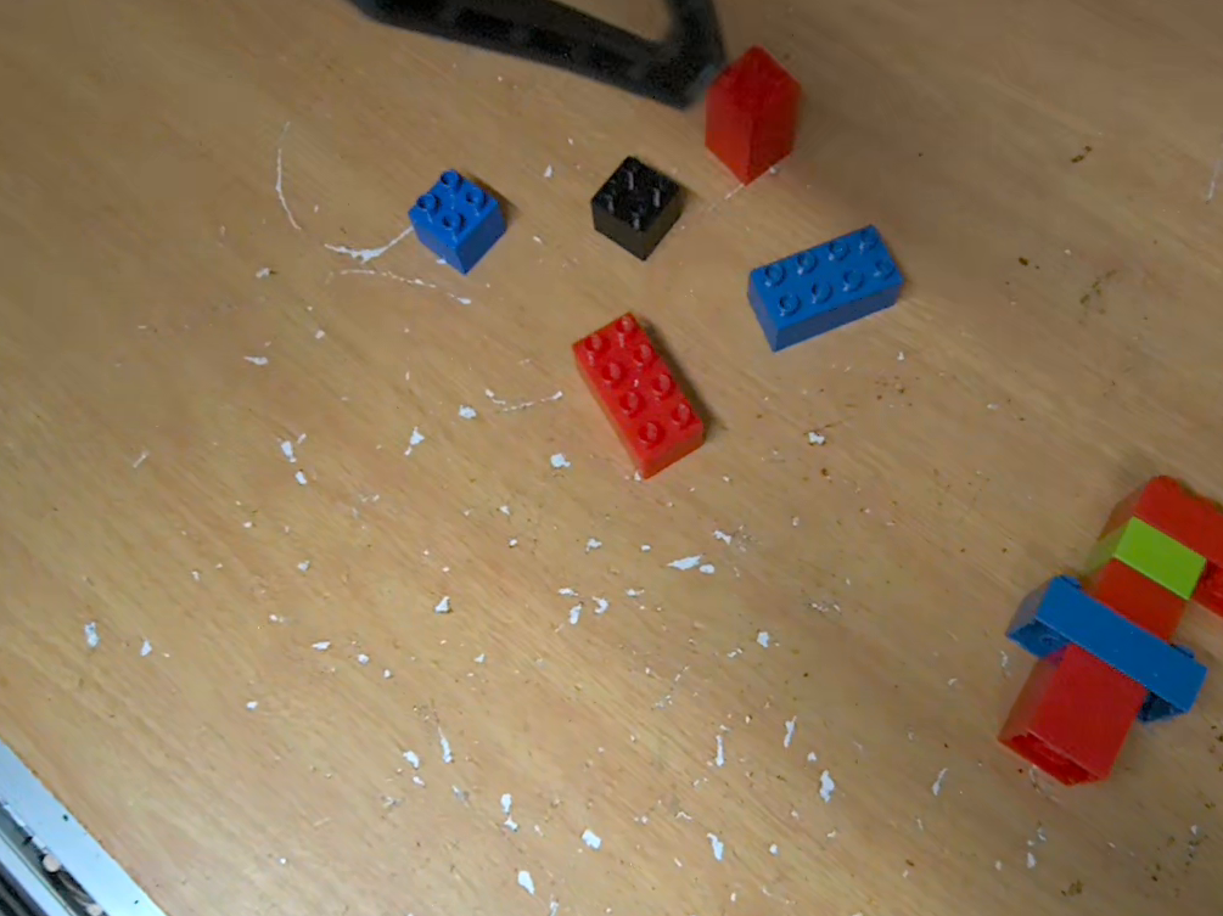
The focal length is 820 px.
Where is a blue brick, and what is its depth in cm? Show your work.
Pixel: (836, 282)
Opposite edges: (756, 314), (892, 259)
Size in the image = sqrt((892 - 756)^2 + (314 - 259)^2) = 147 px
True size ≈ 6.7 cm
Depth = focal length * true size / size in the image = 820 * 6.7 / 147 = 37.4 cm
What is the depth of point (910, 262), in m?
0.396
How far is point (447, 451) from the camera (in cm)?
37.4
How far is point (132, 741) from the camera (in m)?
0.341
